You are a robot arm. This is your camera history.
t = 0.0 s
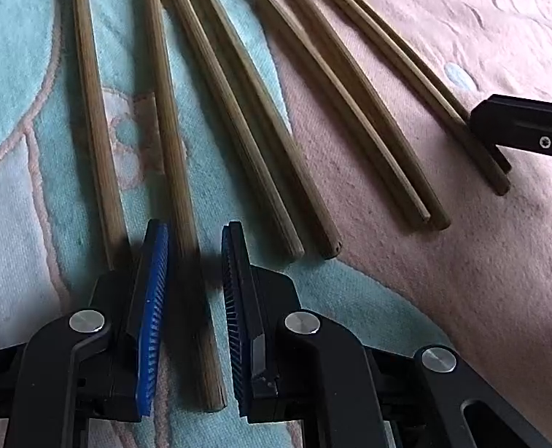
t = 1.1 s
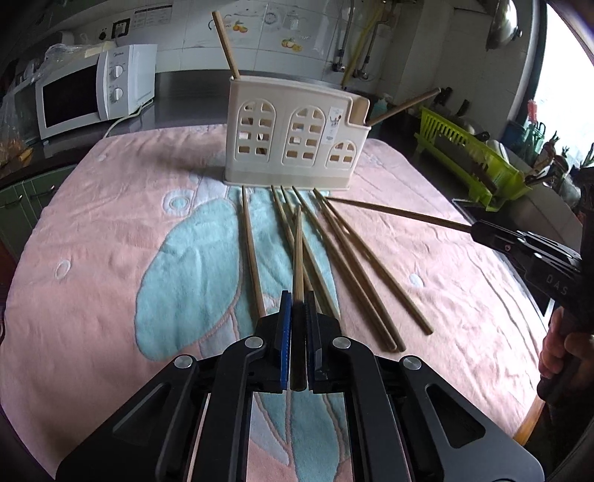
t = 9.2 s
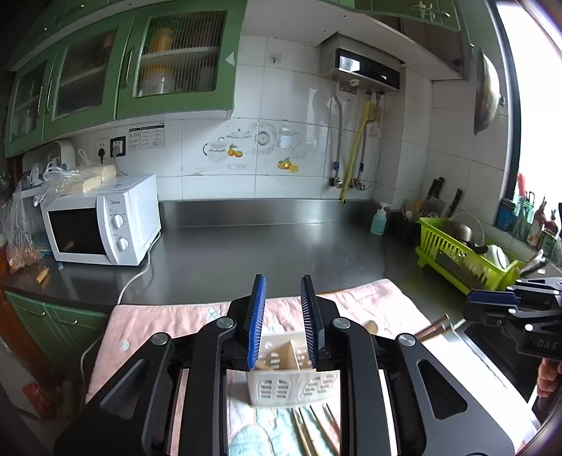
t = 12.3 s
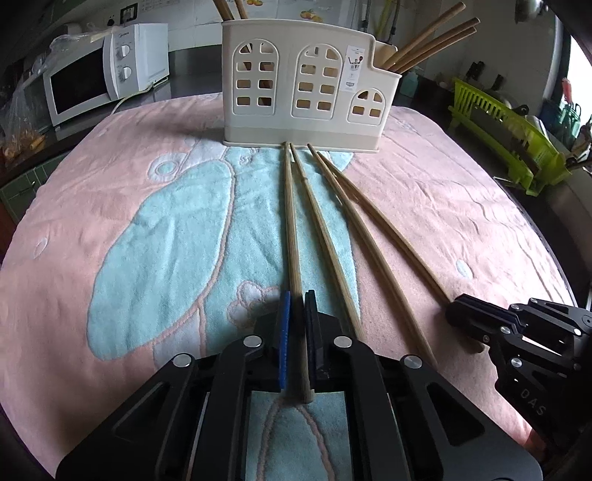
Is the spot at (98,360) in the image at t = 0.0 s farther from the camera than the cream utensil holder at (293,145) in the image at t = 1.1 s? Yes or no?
No

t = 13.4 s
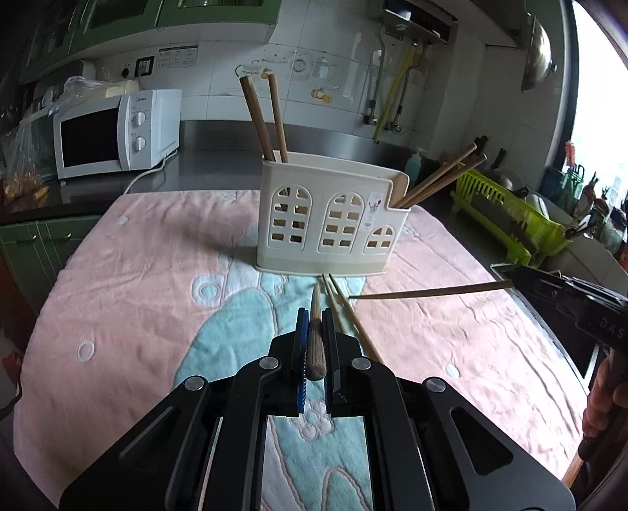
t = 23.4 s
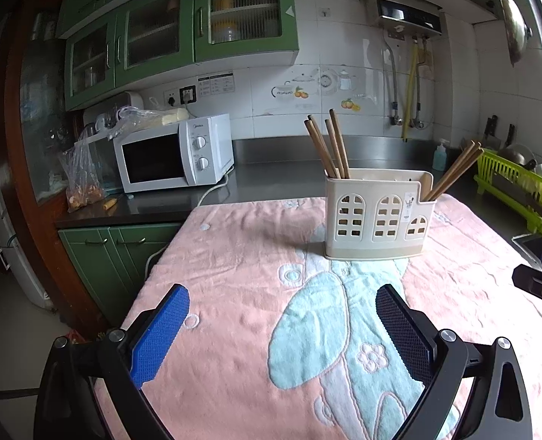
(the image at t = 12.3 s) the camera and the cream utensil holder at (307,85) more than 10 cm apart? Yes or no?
Yes

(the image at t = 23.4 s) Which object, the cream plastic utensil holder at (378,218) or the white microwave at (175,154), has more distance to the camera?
The white microwave

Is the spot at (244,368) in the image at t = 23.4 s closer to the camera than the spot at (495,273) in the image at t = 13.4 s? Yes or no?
Yes

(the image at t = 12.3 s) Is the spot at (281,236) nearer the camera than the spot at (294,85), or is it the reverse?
The spot at (281,236)

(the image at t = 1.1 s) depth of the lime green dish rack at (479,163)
51.8 cm

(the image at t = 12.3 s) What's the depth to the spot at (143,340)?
9.8 cm

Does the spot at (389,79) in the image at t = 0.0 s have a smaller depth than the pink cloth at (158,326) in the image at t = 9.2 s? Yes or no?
Yes

